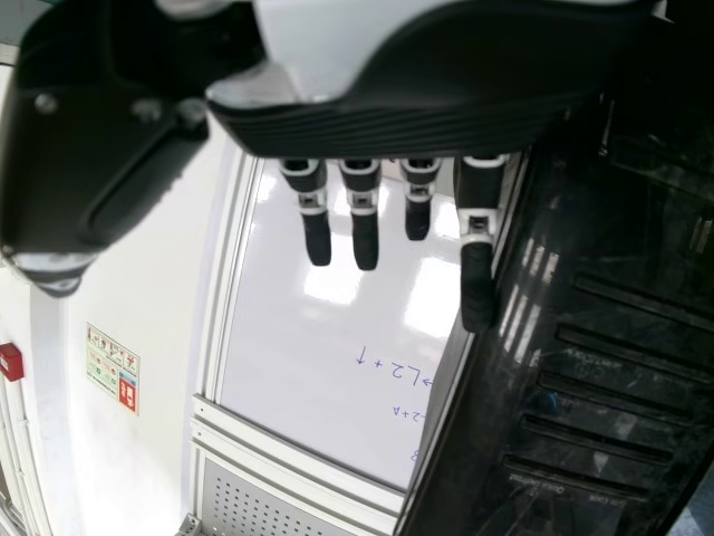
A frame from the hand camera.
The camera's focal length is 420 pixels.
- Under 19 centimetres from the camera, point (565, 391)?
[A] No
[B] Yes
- B
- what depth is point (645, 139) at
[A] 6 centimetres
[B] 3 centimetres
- A
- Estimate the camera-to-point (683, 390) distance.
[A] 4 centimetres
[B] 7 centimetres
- B
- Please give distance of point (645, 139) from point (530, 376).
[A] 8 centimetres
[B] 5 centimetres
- B
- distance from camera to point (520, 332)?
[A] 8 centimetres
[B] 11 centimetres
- A
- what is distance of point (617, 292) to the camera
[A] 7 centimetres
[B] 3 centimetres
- A
